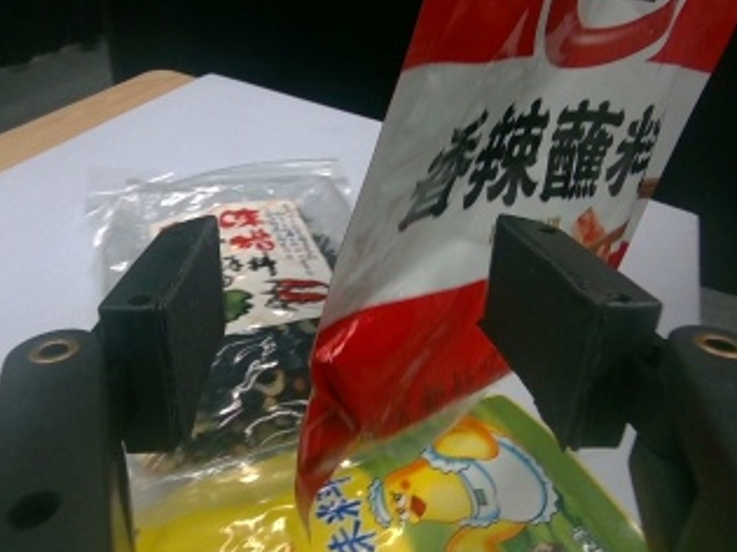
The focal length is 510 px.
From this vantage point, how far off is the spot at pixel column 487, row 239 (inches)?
5.4 inches.
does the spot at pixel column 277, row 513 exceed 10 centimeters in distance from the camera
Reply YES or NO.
YES.
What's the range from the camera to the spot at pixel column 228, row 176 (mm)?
379 millimeters.
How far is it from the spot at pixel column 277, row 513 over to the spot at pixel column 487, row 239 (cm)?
14.0 centimeters.
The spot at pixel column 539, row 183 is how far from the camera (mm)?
139 millimeters.
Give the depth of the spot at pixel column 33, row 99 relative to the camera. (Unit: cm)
190.3 centimeters.
